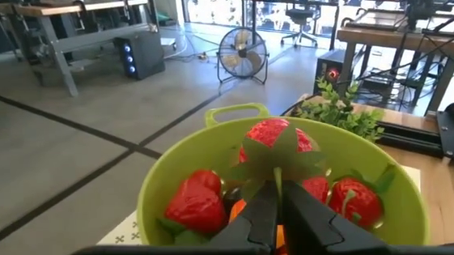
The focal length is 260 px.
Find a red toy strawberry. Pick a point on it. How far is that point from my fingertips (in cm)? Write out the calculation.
Where the fingertips would meet: pixel (282, 192), depth ≈ 11.0 cm
Red toy strawberry: pixel (356, 201), depth ≈ 14.8 cm
Ahead = object depth − fingertip depth = 14.8 − 11.0 = 3.8 cm
Right of the fingertips ≈ 4.6 cm
Down from the fingertips ≈ 1.2 cm
Distance = √(ahead² + right² + down²) = √(3.8² + 4.6² + 1.2²) = 6.1 cm
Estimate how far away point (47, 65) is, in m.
3.018
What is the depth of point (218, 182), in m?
0.158
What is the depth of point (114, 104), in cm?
258.2
